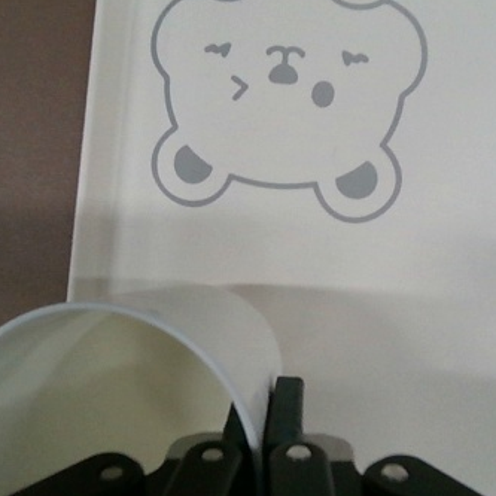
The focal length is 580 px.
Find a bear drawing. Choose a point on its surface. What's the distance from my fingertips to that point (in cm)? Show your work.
Where the fingertips would meet: at (269, 431), depth ~ 16.4 cm
Bear drawing: at (288, 96), depth ~ 21.6 cm
Forward = object depth - fingertip depth = 21.6 - 16.4 = 5.2 cm
Right of the fingertips ~ 0.4 cm
Down from the fingertips ~ -10.6 cm
Total distance = sqrt(forward**2 + right**2 + down**2) = sqrt(5.2**2 + 0.4**2 + (-10.6)**2) = 11.8 cm
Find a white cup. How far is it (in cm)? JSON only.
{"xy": [79, 432], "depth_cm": 17.1}
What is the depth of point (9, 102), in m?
0.23
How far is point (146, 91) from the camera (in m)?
0.22
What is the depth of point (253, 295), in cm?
21.7
